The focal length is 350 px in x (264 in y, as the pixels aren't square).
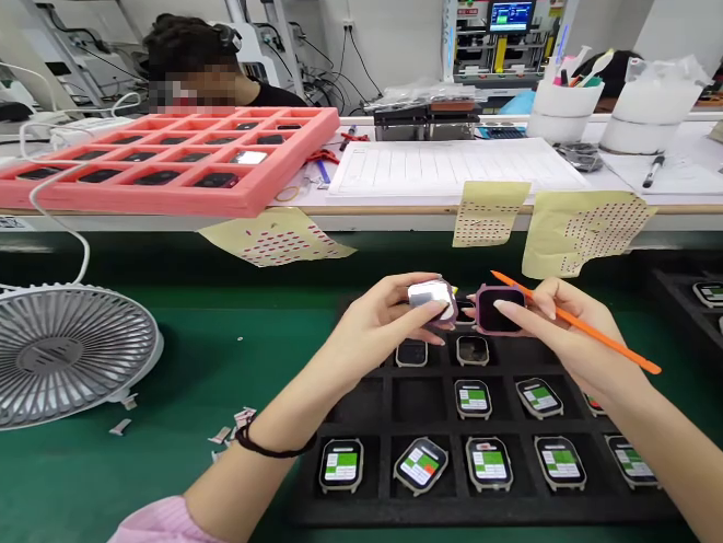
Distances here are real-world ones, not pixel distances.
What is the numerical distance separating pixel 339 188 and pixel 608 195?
0.29 meters

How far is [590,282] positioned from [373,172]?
1.380ft

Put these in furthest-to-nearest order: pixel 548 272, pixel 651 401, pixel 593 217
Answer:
pixel 548 272
pixel 593 217
pixel 651 401

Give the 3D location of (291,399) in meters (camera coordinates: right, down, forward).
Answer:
(-0.046, 0.113, 0.259)

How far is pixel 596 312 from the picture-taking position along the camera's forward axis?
0.787 ft

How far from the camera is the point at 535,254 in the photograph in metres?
0.41

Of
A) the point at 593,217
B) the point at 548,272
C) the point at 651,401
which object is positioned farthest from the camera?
the point at 548,272

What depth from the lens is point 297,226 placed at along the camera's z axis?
1.351 ft

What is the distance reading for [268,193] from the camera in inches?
15.48

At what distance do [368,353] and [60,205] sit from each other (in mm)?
384

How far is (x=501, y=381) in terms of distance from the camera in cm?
40.5

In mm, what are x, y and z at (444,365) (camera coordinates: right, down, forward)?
(101, 149, 434)

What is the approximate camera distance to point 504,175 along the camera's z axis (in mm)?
390

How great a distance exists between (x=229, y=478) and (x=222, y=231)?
0.31 meters

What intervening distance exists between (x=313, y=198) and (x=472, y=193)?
174mm

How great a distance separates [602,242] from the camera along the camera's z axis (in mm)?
385

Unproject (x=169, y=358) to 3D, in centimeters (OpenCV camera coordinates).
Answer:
(-25.6, 15.2, 53.2)

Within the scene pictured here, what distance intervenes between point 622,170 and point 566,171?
0.245 ft

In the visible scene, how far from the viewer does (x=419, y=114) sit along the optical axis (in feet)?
1.59

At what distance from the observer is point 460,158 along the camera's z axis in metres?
0.44

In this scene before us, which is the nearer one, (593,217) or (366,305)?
(366,305)

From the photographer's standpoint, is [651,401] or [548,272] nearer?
[651,401]

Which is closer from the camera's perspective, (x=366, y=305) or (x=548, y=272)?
(x=366, y=305)
